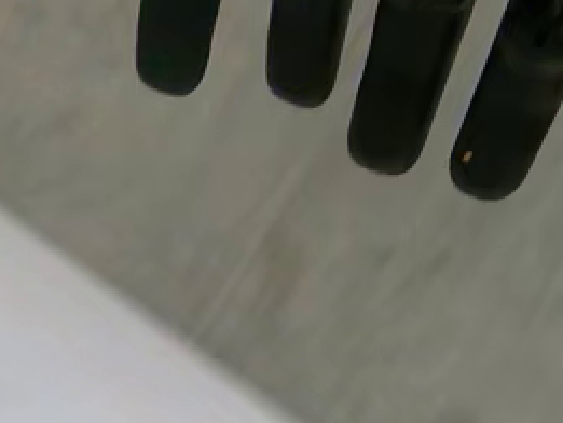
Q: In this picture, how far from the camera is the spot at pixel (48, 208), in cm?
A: 76.1
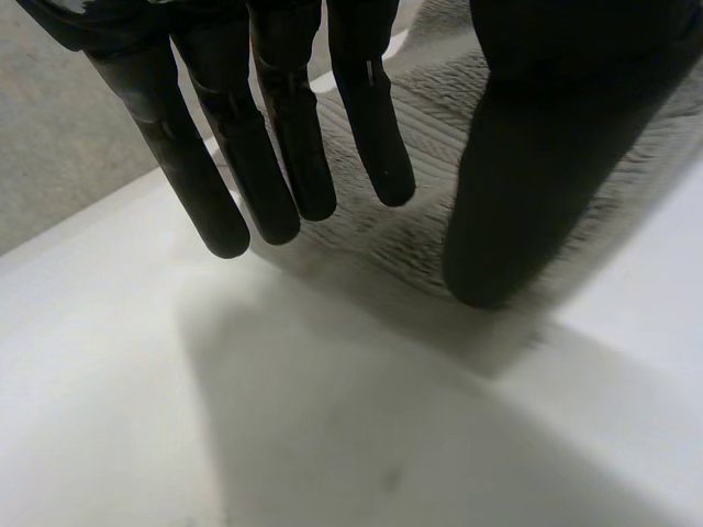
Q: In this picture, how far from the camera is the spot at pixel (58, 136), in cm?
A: 52.8
